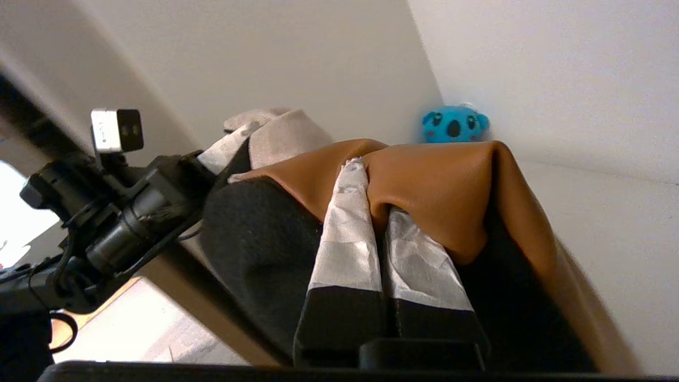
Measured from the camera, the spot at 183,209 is 33 cm away.
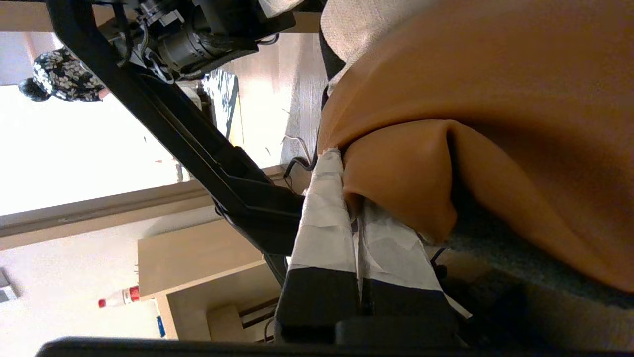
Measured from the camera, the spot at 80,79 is 276 cm away.
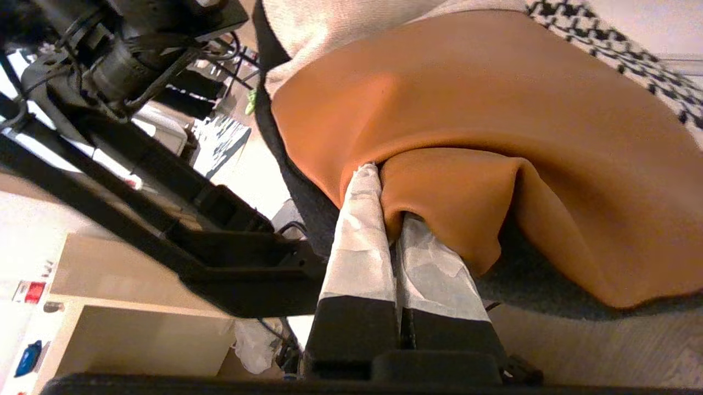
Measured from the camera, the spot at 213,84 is 336 cm away.
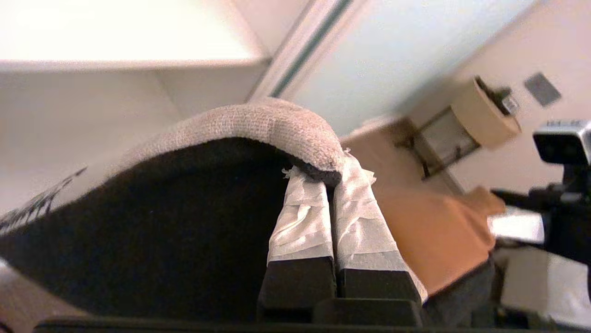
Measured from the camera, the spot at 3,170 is 65 cm away.
